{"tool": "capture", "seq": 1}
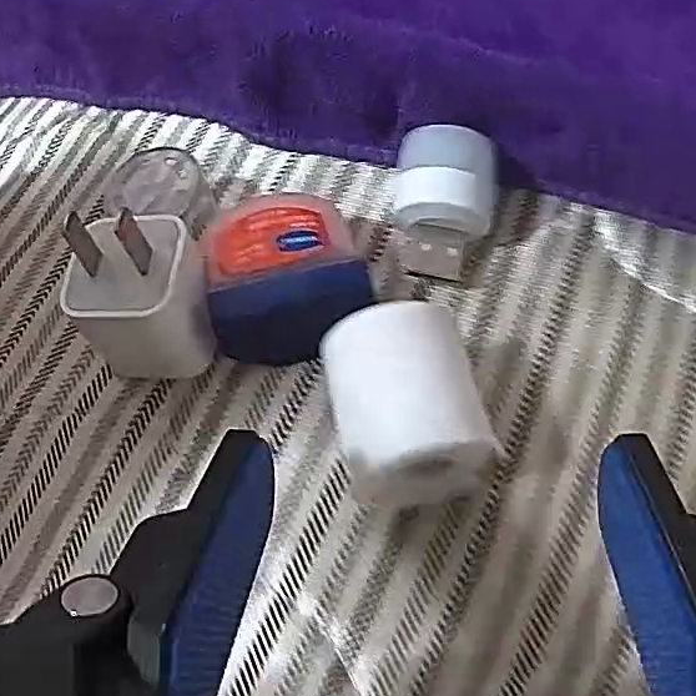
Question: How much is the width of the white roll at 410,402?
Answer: 2.7 cm

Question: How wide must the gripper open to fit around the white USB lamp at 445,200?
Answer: 2.4 cm

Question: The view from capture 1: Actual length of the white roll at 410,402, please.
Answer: 3.9 cm

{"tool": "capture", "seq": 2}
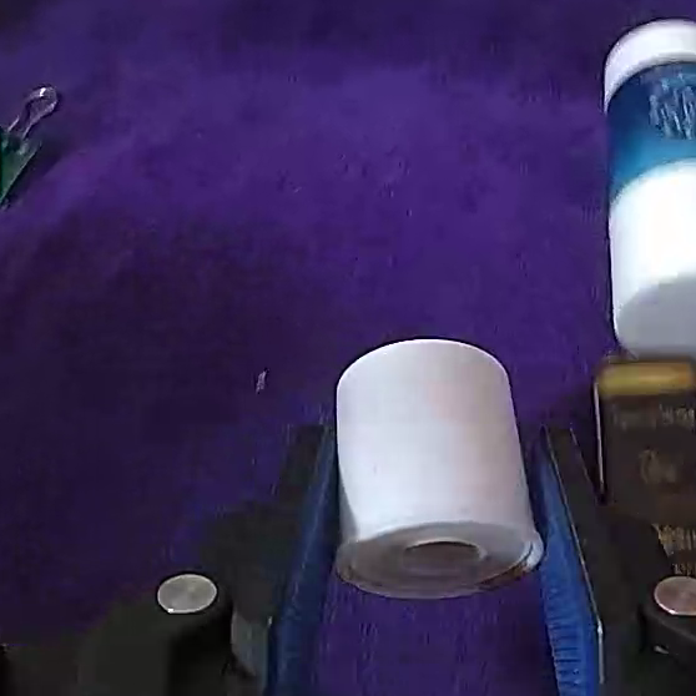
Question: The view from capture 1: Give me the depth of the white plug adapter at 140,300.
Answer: 14.9 cm

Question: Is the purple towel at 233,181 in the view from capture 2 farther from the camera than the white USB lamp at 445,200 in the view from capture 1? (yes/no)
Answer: Yes

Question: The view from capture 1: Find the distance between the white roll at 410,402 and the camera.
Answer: 13.5 cm

